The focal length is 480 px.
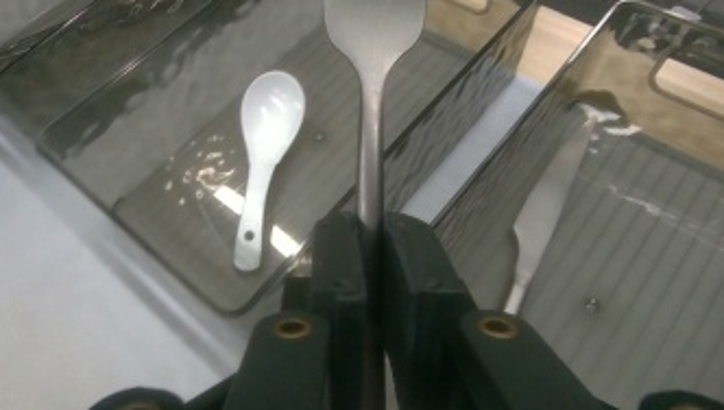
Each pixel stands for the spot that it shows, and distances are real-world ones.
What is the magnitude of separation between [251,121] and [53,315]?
16.8 centimetres

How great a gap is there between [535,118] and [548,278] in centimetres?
8.7

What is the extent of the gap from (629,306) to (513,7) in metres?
0.192

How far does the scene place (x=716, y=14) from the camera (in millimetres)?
1315

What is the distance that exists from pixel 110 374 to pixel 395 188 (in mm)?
185

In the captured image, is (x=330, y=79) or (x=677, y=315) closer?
(x=677, y=315)

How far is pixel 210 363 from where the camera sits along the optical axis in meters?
0.248

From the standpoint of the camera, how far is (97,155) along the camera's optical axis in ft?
0.871

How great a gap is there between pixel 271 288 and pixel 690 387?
209mm

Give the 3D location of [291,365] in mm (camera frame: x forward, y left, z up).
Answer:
(60, 9, -21)

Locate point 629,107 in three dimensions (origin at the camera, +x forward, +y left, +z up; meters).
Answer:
(0.312, -0.167, 0.061)

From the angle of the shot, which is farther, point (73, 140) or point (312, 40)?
point (312, 40)

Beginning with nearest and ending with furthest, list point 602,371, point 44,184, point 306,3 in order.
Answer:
point 602,371 → point 44,184 → point 306,3

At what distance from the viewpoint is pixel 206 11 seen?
281 mm

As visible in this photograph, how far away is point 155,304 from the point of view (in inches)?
10.45

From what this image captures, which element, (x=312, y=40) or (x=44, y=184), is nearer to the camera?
(x=44, y=184)

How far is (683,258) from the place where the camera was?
27.3 centimetres

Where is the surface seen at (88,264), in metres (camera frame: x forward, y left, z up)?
(0.279, 0.169, -0.037)

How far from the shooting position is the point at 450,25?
35.4cm

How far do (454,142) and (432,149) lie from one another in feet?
0.119

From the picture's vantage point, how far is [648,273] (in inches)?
10.59

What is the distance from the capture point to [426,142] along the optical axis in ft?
0.848

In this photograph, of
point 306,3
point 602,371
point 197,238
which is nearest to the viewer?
point 602,371
